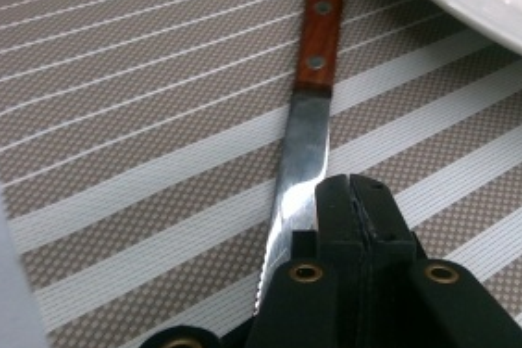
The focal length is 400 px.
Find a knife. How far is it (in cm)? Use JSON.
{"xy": [306, 141], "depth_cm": 11.8}
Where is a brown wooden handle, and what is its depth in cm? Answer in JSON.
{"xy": [319, 78], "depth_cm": 13.1}
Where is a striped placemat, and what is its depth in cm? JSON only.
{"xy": [128, 56], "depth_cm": 13.8}
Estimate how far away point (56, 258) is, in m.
0.105
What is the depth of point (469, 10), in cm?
11.0
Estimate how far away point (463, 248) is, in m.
0.114
